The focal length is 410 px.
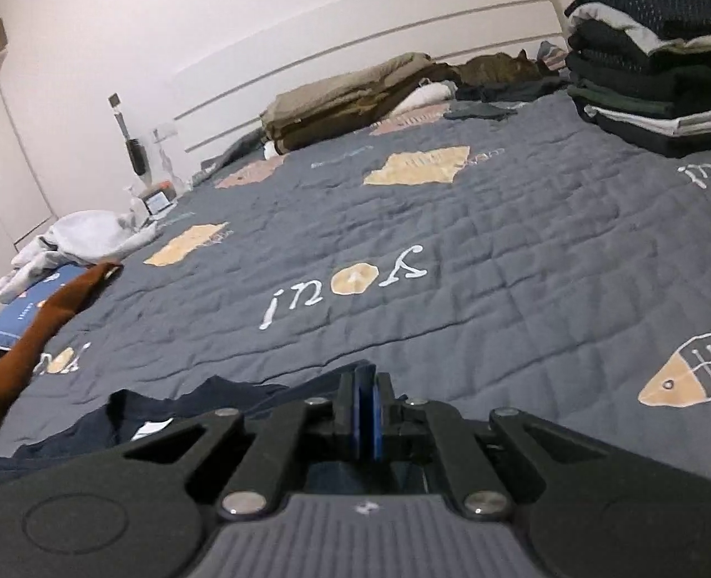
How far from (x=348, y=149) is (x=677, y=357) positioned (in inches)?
38.93

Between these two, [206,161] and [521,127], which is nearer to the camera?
[521,127]

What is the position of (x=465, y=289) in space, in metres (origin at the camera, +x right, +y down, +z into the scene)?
(0.105, 0.001, 0.385)

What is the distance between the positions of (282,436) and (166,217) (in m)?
1.306

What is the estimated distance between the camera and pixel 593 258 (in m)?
0.346

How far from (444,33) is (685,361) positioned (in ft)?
5.073

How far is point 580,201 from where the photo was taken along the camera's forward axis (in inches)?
17.15

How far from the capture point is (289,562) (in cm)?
4.4

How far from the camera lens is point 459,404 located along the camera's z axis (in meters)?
0.279

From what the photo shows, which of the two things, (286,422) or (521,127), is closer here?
(286,422)

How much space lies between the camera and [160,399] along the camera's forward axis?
1.300ft

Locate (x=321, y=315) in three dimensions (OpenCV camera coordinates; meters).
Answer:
(-0.036, 0.028, 0.434)

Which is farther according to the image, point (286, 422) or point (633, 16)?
point (633, 16)

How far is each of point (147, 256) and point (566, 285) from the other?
90.7 centimetres

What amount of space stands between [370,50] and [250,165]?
0.649 m

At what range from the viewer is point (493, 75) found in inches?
43.65

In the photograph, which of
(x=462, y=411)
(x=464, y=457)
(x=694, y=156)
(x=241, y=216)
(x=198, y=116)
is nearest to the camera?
(x=464, y=457)

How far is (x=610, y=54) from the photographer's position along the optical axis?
53.2cm

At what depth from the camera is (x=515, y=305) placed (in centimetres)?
34.1

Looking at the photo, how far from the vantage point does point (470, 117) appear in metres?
0.969

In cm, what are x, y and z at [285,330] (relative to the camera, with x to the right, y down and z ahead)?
(-7.5, 4.3, 43.3)

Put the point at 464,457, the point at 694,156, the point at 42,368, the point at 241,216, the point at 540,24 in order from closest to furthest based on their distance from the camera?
the point at 464,457, the point at 694,156, the point at 42,368, the point at 241,216, the point at 540,24

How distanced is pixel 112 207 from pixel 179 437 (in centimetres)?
232.7
